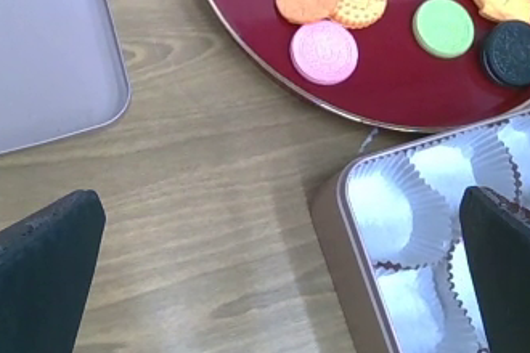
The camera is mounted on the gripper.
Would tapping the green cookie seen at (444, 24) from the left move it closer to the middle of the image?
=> no
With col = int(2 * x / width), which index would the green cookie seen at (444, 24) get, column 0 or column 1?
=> column 1
